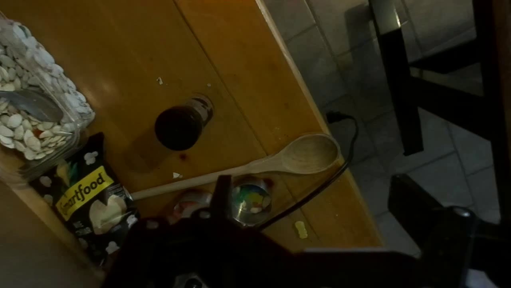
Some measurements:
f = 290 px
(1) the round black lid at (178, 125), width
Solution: My estimate is 4.3 cm.
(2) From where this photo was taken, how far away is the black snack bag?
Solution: About 38.2 cm from the camera.
